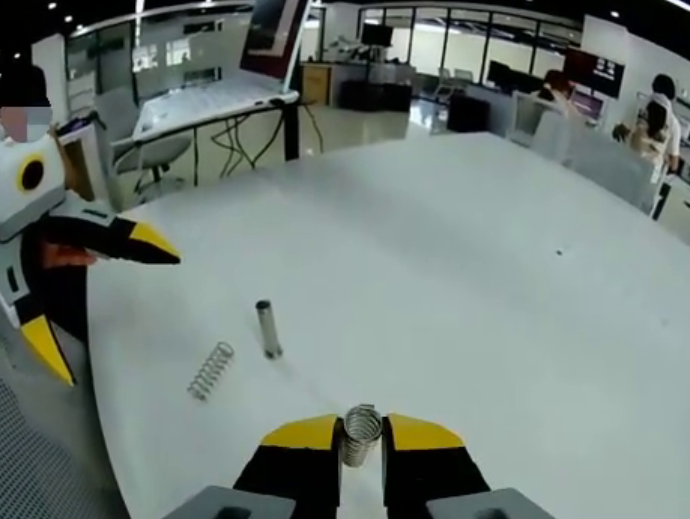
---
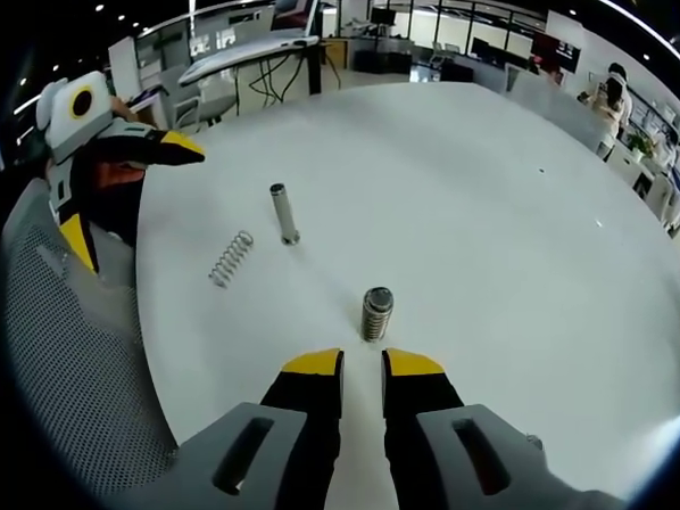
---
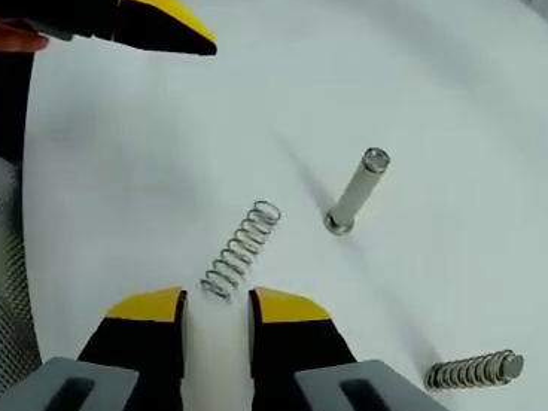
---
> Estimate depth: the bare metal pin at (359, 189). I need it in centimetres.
13.7
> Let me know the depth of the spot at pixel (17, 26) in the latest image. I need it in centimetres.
11.4
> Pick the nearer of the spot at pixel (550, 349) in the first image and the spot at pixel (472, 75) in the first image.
spot at pixel (550, 349) in the first image
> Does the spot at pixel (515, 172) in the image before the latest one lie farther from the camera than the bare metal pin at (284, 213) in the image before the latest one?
Yes.
